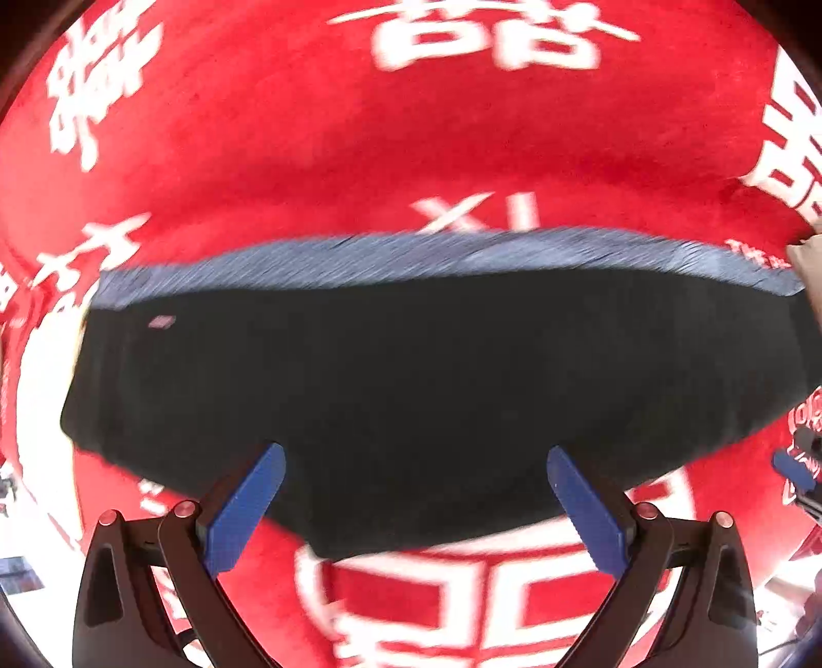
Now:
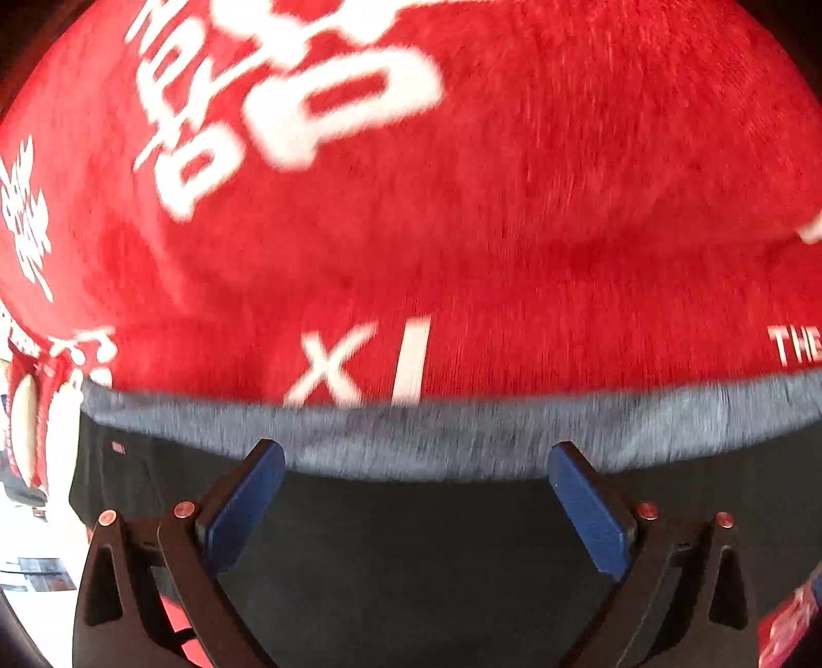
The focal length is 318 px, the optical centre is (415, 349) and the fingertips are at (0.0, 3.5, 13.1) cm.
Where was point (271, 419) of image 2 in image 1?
[403, 243]
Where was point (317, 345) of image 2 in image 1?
[435, 204]
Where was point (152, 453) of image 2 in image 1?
[212, 313]
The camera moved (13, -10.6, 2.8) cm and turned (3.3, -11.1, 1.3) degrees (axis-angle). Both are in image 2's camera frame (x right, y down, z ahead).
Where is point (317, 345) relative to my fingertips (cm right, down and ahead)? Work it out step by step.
Match in image 1: (435, 204)
Lens distortion: small
With the camera's turn undone = (435, 204) rotated by (-3.3, 11.1, -1.3) degrees = (494, 221)
Shift in x = 494 - 317 = 177 px
Pixels from centre = 494 - 415 = 79 px
Depth = (focal length · move right - pixels from centre · move ahead) / shift = (318 · 13 - 79 · 2.8) / 177 = (4134 - 221.2) / 177 = 3912.8 / 177 = 22.1 cm
Right of the camera ≈ -7.0 cm
Down from the camera ≈ -0.3 cm
From the fingertips = (right, down, depth) - fingertips = (-7.0, -0.3, 22.1) - (0.0, 3.5, 13.1) = (-7.0, -3.8, 9.0) cm
If I closed now, would that point be between the fingertips? no
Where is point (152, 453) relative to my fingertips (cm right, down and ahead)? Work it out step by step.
Match in image 1: (212, 313)
Lens distortion: too large to triangulate
Depth by eye ≈ 20.6 cm
Right of the camera ≈ -24.2 cm
Down from the camera ≈ 9.6 cm
From the fingertips = (right, down, depth) - fingertips = (-24.2, 9.6, 20.6) - (0.0, 3.5, 13.1) = (-24.2, 6.1, 7.5) cm
If I closed now, would that point be between the fingertips? no
